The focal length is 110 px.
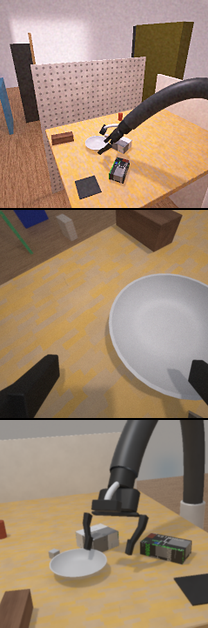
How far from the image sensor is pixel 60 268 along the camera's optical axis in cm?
20.5

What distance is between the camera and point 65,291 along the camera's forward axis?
17.9 centimetres

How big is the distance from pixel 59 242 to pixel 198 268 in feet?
6.652

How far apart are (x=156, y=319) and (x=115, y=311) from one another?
5.3 cm

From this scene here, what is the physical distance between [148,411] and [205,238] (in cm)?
29.1

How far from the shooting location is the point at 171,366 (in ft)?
0.349

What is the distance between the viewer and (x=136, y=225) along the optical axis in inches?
7.76

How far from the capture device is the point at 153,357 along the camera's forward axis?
113 millimetres

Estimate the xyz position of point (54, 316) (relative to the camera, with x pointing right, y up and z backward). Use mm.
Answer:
(-68, -4, -160)

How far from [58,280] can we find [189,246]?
23.7cm

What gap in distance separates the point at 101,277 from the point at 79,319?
0.259 ft

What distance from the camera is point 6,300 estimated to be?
18.6cm

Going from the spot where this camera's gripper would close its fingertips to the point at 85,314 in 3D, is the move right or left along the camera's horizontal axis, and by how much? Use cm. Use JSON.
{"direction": "left", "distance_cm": 4.0}

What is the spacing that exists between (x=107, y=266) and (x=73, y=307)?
9.2cm

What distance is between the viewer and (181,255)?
0.182 meters

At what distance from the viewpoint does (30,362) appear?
0.446 feet

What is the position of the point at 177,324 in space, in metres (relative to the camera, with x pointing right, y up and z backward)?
(0.088, -0.013, -0.126)

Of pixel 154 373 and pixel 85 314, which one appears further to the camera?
pixel 85 314

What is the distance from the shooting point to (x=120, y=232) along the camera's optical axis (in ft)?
0.769

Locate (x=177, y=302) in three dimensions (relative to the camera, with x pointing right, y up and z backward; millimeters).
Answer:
(95, 15, -137)

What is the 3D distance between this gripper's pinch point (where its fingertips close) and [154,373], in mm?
37
